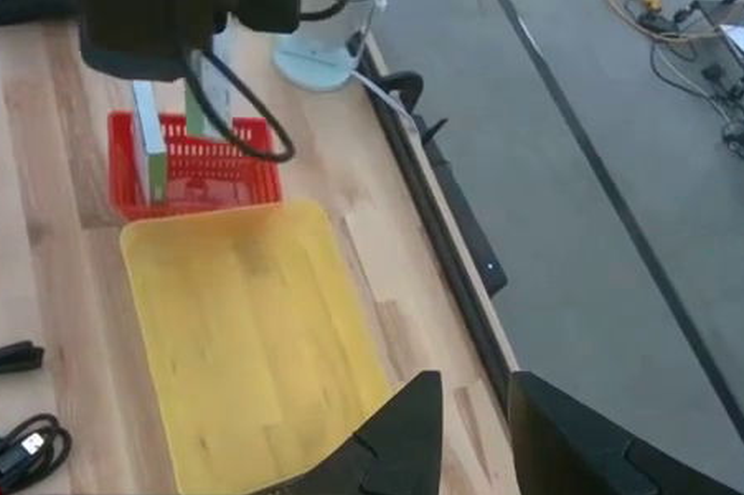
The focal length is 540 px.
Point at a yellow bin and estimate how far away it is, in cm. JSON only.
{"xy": [264, 363], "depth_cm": 52.2}
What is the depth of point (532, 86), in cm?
227.0
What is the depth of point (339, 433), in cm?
52.0
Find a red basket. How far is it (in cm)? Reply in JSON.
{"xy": [216, 179], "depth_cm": 59.1}
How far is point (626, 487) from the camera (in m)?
0.061
